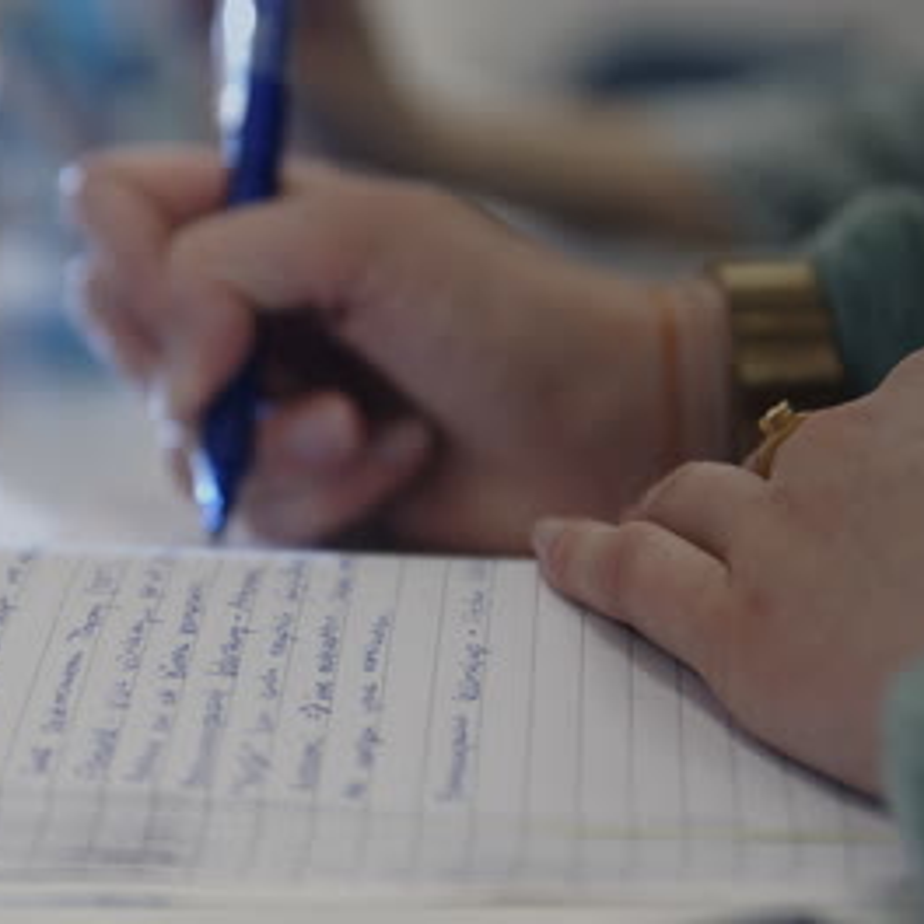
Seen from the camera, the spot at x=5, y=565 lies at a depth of 19.6 in.
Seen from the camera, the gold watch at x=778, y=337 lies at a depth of 22.1 in.
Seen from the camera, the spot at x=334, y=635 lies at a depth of 18.8 in.
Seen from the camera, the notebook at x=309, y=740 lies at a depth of 17.7 in.
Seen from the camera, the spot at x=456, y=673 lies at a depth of 18.3 in.
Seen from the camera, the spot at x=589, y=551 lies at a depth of 19.0 in.
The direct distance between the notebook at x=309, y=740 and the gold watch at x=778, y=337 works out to 6.7 in.
